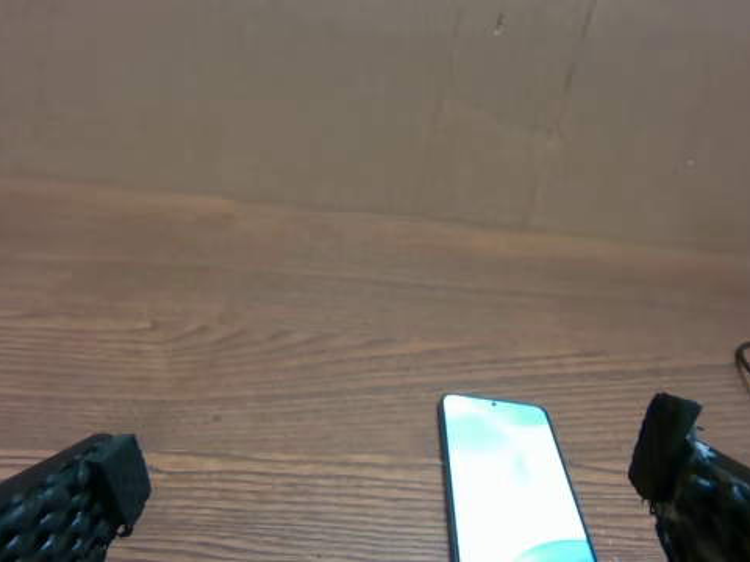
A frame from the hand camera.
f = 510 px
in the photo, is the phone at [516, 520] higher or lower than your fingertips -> lower
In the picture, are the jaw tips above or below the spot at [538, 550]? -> above
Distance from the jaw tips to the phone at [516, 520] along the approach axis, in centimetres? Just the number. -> 11.9
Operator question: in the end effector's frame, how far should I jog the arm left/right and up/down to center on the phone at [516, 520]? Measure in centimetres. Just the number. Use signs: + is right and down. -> [7.8, 16.5]
